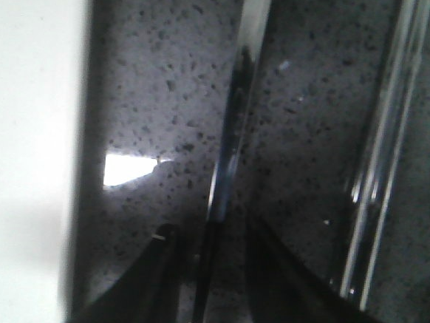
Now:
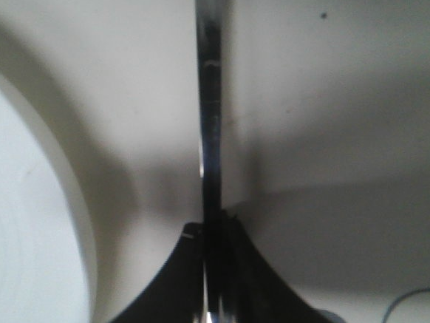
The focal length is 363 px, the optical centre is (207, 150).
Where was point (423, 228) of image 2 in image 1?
out of view
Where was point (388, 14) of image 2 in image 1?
out of view
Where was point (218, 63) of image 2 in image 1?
moved
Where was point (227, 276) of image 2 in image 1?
on the gripper
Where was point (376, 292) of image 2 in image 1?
out of view
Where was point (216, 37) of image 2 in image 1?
moved
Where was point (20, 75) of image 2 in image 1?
out of view
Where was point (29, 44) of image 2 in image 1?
out of view
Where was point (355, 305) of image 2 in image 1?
out of view
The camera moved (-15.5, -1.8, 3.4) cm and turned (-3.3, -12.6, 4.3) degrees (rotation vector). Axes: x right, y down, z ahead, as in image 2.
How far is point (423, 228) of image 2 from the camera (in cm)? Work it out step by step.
Match in image 1: out of view, so can't triangulate
Depth ~ 11.2 cm
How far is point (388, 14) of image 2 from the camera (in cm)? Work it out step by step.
Match in image 1: out of view, so can't triangulate
Depth ~ 10.0 cm
